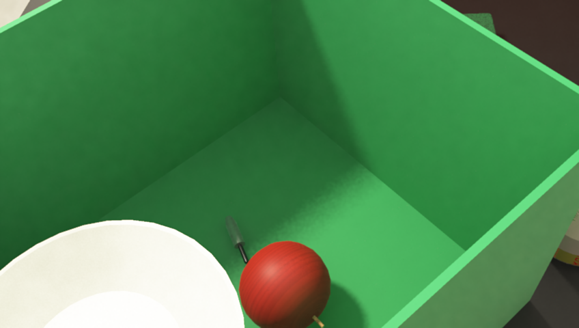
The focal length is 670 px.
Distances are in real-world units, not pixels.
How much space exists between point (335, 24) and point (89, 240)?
238 mm

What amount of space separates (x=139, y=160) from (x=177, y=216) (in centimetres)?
5.9

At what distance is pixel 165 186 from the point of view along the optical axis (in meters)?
0.61

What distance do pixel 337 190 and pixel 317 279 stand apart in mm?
129

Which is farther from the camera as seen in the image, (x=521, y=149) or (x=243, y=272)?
(x=243, y=272)

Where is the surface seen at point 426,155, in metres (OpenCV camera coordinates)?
(0.105, -0.007, 0.514)

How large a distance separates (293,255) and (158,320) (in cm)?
11.7

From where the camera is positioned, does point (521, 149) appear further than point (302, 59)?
No

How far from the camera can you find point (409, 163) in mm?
541

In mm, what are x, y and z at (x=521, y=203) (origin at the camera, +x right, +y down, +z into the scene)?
(111, 19, 321)

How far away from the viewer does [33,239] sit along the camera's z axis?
0.55 m

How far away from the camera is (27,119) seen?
0.47m

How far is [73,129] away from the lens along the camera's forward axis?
504mm

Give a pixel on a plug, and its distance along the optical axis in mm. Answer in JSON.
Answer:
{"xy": [235, 236], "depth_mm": 559}

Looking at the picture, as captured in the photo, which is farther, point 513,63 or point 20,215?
point 20,215

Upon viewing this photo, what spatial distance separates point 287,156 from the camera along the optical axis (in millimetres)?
618

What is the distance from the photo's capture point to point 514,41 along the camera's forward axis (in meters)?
0.69

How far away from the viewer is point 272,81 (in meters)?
0.64
